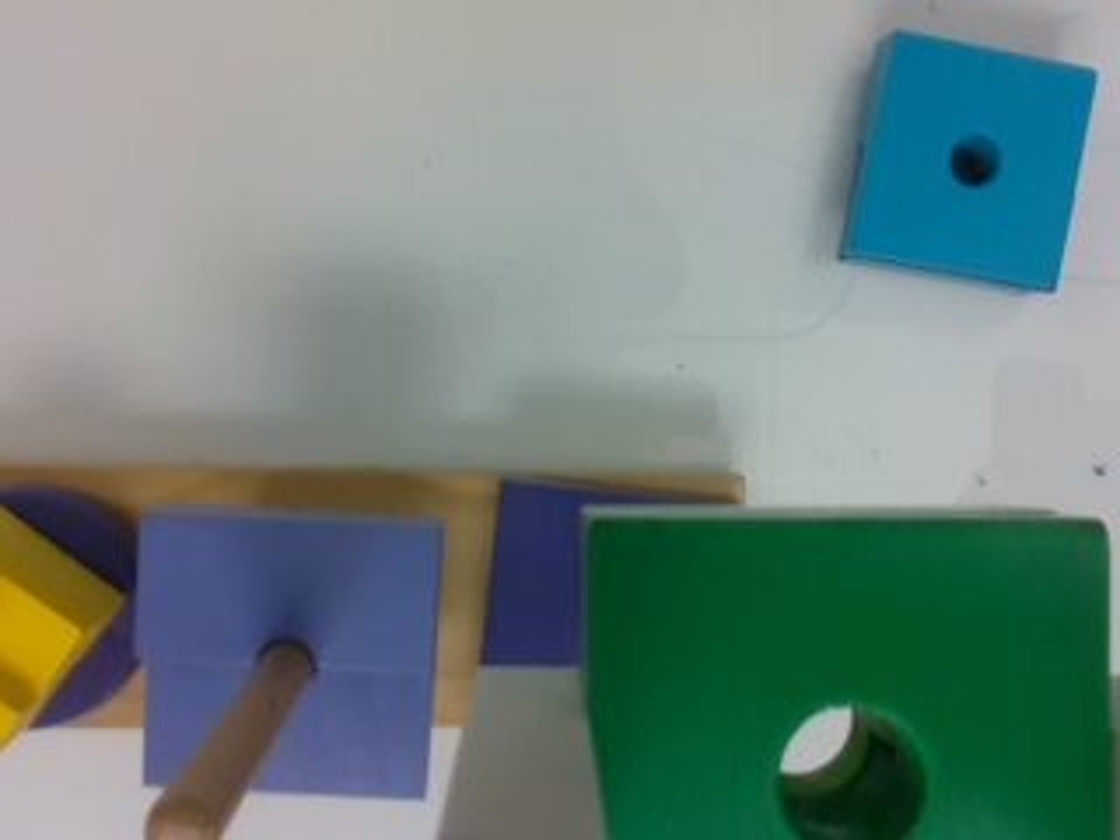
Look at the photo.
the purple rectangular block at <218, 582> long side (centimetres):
7.4
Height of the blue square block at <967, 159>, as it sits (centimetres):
2.6
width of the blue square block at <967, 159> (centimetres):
7.0
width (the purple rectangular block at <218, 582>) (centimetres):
3.3
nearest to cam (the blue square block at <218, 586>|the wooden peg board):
blue square block
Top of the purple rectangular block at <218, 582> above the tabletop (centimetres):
9.1
